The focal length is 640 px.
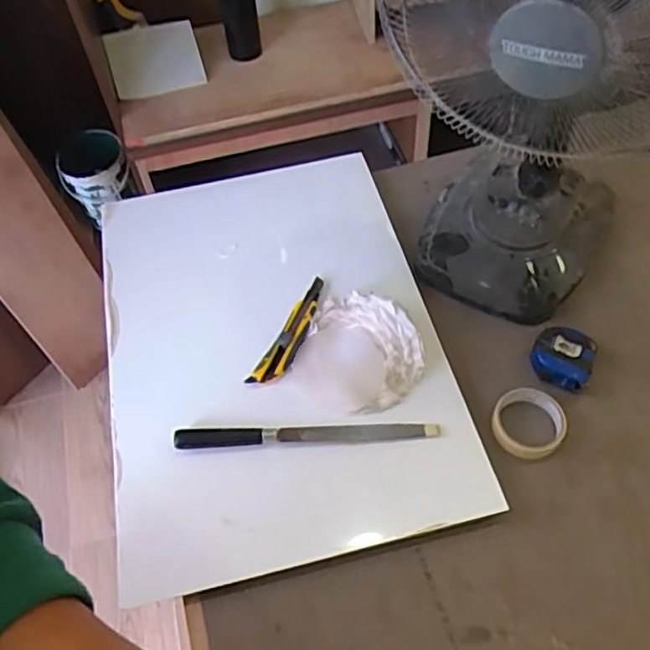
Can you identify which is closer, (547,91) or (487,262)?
(547,91)

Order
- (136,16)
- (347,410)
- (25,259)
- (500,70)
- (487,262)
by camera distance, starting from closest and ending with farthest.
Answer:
(500,70) → (347,410) → (487,262) → (25,259) → (136,16)

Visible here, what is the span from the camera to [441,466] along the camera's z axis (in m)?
0.770

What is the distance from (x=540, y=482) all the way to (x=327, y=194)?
56.6cm

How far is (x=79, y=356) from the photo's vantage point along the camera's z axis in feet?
5.118

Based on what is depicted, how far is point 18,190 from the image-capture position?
4.298ft

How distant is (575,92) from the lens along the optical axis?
643 millimetres

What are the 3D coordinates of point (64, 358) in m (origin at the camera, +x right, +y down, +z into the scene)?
(-0.637, 0.081, 1.573)

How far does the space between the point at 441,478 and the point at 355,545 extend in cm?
12.8

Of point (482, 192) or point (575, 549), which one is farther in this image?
point (482, 192)

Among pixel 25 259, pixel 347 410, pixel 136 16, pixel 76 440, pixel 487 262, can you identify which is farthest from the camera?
pixel 136 16

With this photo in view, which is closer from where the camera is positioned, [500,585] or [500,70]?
[500,70]

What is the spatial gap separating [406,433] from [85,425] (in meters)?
0.996

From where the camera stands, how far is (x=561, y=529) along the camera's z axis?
750mm

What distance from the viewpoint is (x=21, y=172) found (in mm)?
1316

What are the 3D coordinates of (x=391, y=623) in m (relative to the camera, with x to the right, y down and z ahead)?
(0.073, 0.325, 0.702)

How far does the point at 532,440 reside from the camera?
804mm

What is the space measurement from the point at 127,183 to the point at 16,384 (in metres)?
0.614

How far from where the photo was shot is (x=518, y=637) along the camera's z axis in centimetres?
68.3

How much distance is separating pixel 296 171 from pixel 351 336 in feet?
1.204

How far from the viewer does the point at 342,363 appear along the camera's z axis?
2.853ft

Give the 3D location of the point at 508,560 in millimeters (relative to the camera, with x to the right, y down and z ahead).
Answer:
(210, 269, 736)

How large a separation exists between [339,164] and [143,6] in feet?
3.382
